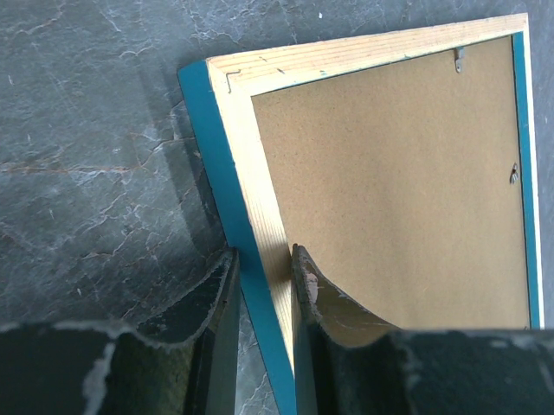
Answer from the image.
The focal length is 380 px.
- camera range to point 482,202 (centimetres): 30.0
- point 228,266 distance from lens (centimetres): 11.7
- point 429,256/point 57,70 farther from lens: point 429,256
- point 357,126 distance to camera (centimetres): 18.6
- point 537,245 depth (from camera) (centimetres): 38.2
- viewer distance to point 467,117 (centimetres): 27.3
